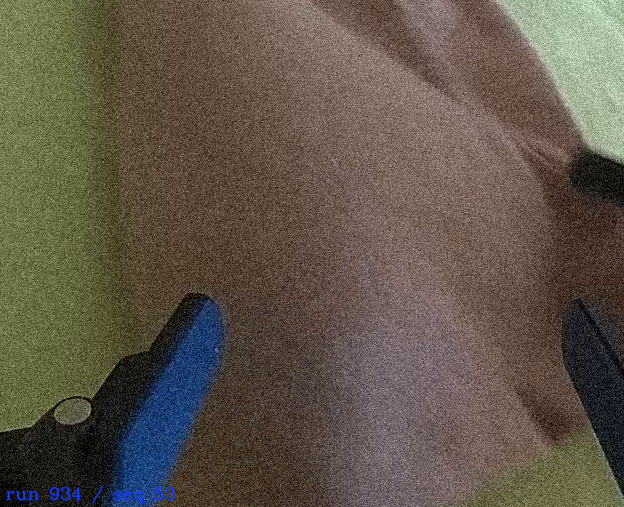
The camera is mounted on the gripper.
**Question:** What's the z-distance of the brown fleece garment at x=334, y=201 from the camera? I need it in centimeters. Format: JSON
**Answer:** {"result_cm": 15.7}

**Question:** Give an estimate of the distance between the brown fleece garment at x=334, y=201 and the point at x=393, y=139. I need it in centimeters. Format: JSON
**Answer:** {"result_cm": 4.2}

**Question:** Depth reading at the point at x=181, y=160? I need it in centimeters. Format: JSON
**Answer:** {"result_cm": 16.3}

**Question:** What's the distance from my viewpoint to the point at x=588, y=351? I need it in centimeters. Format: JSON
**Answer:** {"result_cm": 9.4}

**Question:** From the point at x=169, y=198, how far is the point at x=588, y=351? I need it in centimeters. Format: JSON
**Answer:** {"result_cm": 12.3}

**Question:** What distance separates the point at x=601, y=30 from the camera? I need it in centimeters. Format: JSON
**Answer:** {"result_cm": 51.4}

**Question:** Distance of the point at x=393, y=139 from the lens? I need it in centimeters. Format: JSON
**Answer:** {"result_cm": 18.3}

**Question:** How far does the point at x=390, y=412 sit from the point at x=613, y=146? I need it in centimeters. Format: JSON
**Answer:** {"result_cm": 35.1}

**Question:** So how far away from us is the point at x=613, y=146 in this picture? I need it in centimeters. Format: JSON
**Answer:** {"result_cm": 38.5}

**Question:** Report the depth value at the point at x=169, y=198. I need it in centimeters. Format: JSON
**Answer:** {"result_cm": 16.1}

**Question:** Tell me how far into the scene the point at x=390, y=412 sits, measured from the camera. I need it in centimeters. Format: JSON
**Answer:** {"result_cm": 14.6}

